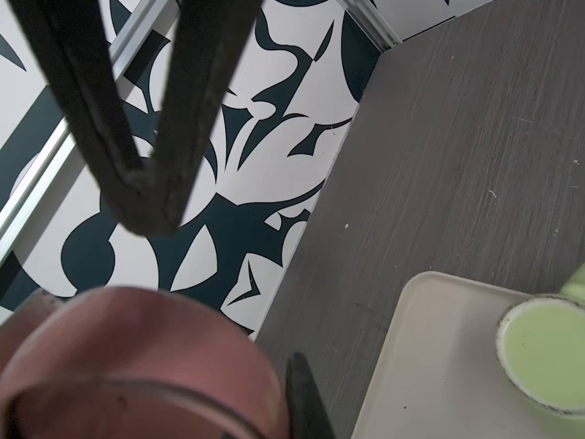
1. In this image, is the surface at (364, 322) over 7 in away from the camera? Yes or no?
yes
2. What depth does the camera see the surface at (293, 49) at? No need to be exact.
24 in
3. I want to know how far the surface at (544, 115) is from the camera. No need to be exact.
14 in
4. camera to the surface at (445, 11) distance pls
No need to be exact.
24 in
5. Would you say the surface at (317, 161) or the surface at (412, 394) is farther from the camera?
the surface at (317, 161)
